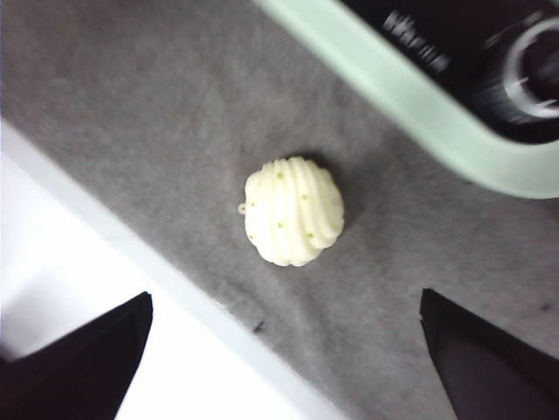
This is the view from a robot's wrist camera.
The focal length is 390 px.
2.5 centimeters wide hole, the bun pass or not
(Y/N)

N

